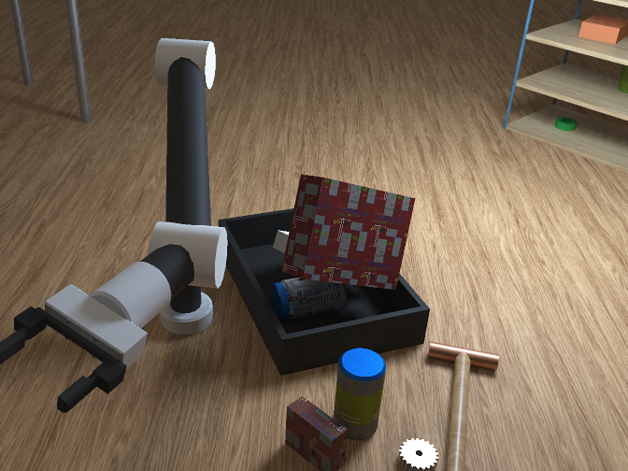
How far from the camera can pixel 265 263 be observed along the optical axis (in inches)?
53.69

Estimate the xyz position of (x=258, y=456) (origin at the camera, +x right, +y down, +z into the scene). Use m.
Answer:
(-0.078, 0.310, 0.961)

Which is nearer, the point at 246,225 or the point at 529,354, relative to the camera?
the point at 529,354

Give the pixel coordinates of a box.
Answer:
(347, 234)

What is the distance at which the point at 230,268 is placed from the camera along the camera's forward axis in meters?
1.322

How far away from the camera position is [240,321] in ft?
3.972

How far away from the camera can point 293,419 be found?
3.098 ft

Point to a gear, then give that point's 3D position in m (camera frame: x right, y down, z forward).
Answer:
[418, 456], at (0.143, 0.305, 0.957)

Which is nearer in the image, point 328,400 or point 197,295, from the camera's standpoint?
point 328,400

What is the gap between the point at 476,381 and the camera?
111.7cm

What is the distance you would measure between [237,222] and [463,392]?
1.817ft

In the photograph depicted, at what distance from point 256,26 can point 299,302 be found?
6.342 ft

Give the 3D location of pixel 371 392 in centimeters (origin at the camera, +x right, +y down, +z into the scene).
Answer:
(7.8, 21.5, 94.8)

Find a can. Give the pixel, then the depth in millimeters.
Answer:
(359,392), 945 millimeters

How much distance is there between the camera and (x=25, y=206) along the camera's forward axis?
1503 mm

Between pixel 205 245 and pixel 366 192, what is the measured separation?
430mm

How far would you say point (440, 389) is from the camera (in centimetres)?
109.8

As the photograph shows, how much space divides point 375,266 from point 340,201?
0.458 ft

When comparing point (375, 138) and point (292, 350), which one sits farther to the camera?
point (375, 138)

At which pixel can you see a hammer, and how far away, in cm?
(460, 394), 105.4 cm

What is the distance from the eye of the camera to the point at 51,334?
115.0 cm
